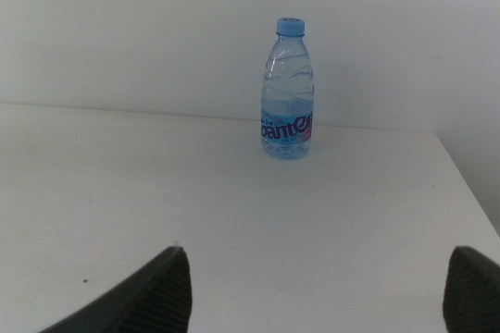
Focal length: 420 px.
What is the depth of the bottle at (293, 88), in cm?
51.1
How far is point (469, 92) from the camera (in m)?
0.62
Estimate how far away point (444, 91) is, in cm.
61.9
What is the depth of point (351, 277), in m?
0.36
